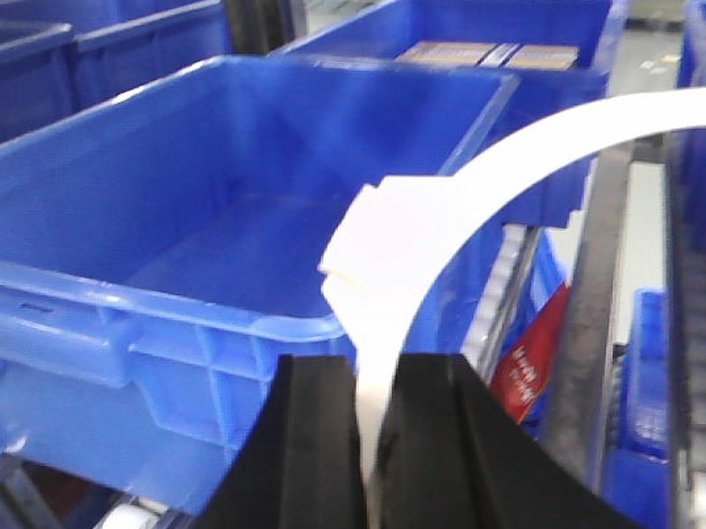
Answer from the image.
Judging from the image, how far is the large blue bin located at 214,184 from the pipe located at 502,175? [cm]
The distance is about 61.0 cm.
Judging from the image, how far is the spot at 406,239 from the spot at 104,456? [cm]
The distance is about 32.3 cm.
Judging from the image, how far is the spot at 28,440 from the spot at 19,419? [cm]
The distance is about 1.7 cm.
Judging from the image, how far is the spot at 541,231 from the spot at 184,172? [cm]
The distance is about 38.0 cm.
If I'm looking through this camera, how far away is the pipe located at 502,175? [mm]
Approximately 116 mm.
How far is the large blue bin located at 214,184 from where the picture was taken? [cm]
The camera is 69.6 cm from the large blue bin located at 214,184.
